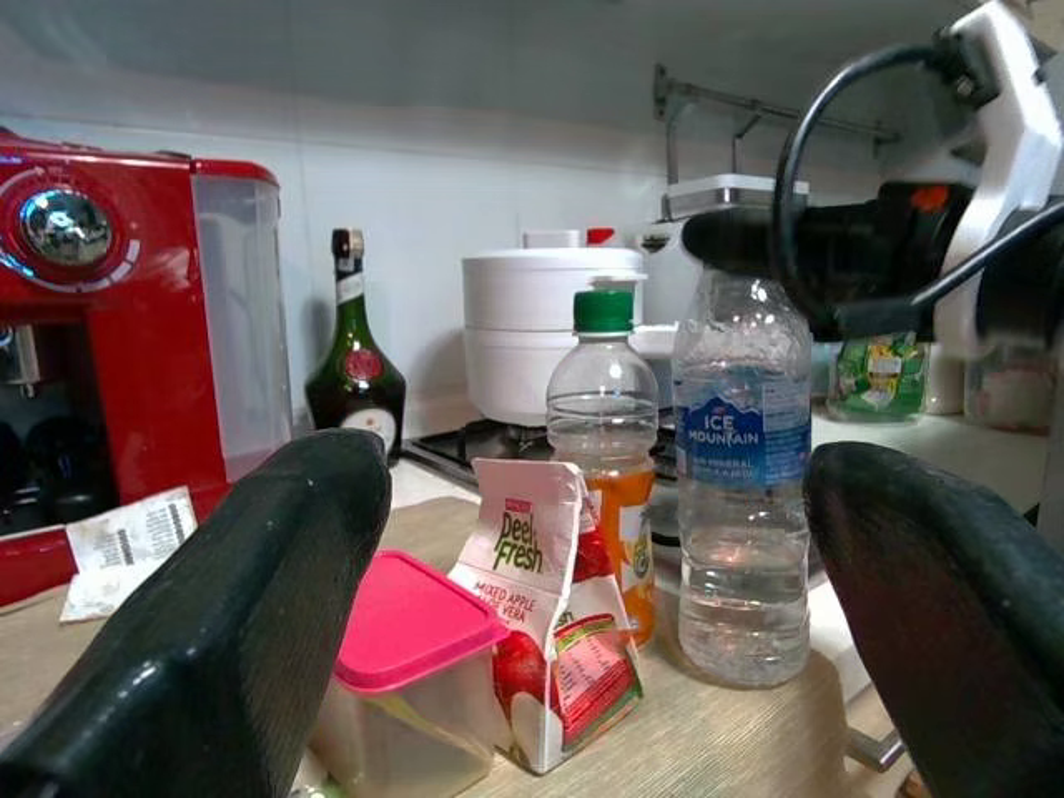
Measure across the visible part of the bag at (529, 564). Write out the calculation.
True span ≈ 11.8 cm
Edge pixels: (502, 461), (579, 747)
Span in the image = sqrt((579 - 502)^2 + (747 - 461)^2) = 296 px
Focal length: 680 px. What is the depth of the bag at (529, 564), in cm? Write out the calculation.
Distance from the camera = focal length * true span / span in the image = 680 * 11.8 / 296 = 27.1 cm
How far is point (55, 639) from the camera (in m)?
0.36
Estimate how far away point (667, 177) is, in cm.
100.8
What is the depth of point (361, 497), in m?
0.09
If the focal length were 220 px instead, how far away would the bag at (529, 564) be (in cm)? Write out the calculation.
Distance from the camera = focal length * true span / span in the image = 220 * 11.8 / 296 = 8.8 cm
